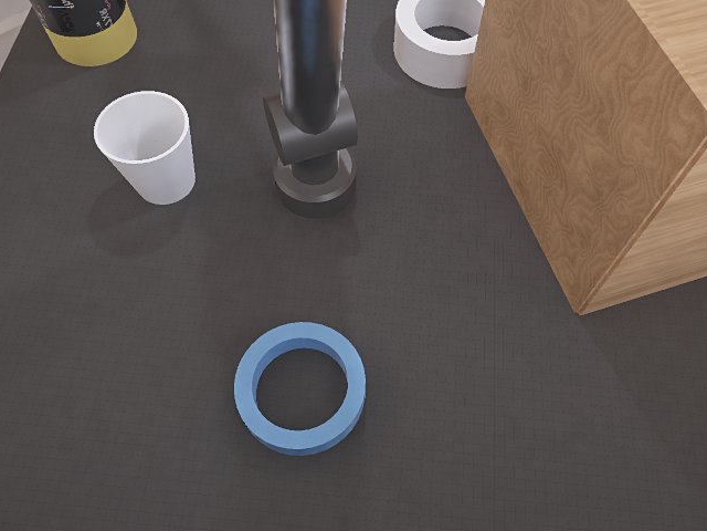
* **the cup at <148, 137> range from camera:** 61.8 cm
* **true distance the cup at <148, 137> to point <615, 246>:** 42.8 cm
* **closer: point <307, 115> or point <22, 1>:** point <307, 115>
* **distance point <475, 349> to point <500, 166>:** 19.6 cm
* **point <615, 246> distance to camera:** 46.9 cm
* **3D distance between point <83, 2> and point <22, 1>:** 125.2 cm
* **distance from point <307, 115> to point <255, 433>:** 24.4 cm
